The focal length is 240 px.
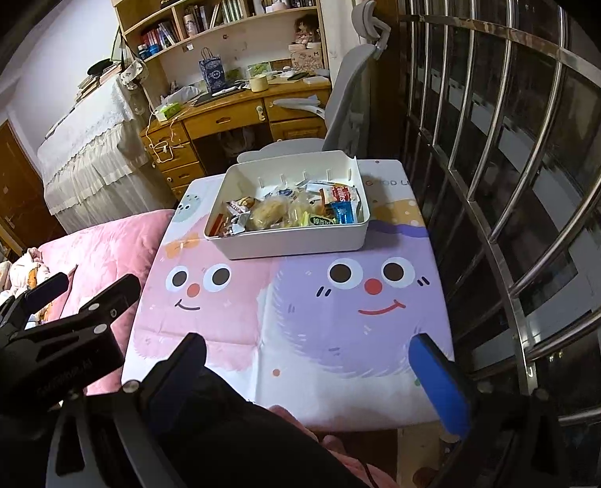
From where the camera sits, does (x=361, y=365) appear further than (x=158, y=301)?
No

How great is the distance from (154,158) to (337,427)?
1.667 m

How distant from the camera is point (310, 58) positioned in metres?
1.175

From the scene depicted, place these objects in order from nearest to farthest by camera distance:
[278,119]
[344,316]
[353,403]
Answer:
1. [353,403]
2. [344,316]
3. [278,119]

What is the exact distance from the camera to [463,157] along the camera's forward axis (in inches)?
17.38

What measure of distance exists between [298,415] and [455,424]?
1.044ft

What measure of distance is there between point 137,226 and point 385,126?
1119mm

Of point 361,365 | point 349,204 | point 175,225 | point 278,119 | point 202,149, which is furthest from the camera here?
point 202,149

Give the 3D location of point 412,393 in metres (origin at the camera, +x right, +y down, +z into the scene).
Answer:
(0.173, 0.227, 0.290)

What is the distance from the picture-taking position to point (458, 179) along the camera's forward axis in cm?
47.1

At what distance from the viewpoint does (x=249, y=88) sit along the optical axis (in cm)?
114.6

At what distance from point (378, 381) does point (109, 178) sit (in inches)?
74.67

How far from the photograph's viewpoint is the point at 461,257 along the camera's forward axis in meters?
0.486

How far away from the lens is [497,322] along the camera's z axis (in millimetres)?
333

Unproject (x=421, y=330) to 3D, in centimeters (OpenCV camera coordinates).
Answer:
(20.3, 14.2, 35.0)

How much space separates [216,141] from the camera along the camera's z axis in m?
1.562

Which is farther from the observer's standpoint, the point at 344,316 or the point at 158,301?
the point at 158,301

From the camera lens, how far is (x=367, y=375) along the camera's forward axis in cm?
32.4

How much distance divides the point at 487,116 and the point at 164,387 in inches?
22.18

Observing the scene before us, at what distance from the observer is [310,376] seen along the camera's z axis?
1.109 ft

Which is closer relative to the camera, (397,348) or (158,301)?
(397,348)

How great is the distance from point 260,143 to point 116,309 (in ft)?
5.800

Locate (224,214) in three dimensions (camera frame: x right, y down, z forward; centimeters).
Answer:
(-17.0, -6.7, 52.0)
